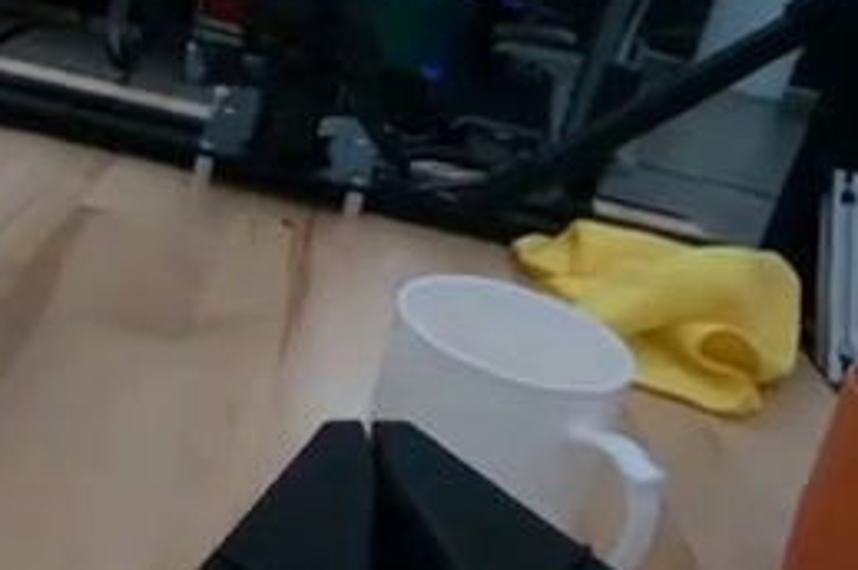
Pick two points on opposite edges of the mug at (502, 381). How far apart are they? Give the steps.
True span ≈ 10.2 cm
Endpoints: (395, 315), (663, 480)
Apparent span = √((663 − 395)² + (480 − 315)²) = 315 px
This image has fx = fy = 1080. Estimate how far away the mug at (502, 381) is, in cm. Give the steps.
Depth = focal length × true span / apparent span = 1080 × 10.2 / 315 = 35.0 cm
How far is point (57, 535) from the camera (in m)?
0.37
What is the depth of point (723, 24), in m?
4.87
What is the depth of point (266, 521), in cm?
8.2
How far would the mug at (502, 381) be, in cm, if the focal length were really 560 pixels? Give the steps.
Depth = focal length × true span / apparent span = 560 × 10.2 / 315 = 18.1 cm
